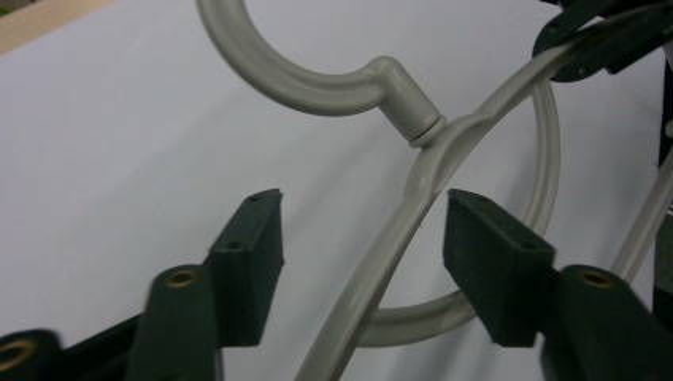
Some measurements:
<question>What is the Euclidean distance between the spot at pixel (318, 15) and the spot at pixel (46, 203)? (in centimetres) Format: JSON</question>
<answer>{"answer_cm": 28.4}</answer>
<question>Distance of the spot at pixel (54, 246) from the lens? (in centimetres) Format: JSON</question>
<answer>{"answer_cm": 19.7}</answer>
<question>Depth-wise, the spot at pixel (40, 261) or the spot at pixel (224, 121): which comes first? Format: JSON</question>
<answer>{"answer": "spot at pixel (40, 261)"}</answer>
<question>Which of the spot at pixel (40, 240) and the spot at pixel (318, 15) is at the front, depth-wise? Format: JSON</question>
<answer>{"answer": "spot at pixel (40, 240)"}</answer>
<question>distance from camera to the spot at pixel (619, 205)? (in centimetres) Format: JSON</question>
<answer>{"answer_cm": 24.2}</answer>
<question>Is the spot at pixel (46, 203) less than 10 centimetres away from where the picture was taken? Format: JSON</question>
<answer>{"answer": false}</answer>
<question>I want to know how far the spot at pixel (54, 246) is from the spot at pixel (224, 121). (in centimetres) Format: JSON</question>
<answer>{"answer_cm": 13.2}</answer>
